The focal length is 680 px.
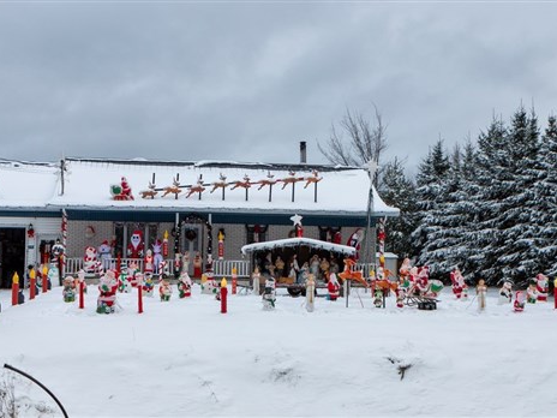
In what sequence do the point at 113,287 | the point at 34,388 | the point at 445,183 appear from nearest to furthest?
the point at 34,388
the point at 113,287
the point at 445,183

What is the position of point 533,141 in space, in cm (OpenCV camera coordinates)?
(1173, -312, 3108)

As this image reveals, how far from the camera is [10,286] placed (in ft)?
99.9

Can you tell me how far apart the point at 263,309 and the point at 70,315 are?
500 cm

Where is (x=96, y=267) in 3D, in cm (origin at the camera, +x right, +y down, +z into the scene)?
(-641, 205, 2388)

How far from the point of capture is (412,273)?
65.1 ft

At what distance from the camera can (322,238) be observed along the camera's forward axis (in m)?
29.7

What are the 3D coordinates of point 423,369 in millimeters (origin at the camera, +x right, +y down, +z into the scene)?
(2934, 3251, 13716)

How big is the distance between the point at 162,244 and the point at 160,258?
68cm

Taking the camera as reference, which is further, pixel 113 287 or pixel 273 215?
pixel 273 215

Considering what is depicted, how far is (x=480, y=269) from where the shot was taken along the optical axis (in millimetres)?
31124

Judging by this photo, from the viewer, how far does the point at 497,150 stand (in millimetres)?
31917

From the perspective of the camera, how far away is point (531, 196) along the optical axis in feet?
92.6

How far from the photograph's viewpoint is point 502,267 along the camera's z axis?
97.7ft

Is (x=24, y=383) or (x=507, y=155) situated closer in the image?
(x=24, y=383)

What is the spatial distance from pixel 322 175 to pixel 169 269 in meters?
9.05

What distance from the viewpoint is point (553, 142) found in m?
26.9

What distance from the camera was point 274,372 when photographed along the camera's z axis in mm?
13297

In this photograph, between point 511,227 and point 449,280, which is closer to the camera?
point 511,227

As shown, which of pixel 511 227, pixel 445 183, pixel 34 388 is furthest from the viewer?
pixel 445 183

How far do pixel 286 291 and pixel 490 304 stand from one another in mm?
6832

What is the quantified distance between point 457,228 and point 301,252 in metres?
11.8

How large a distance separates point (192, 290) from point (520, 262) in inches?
536
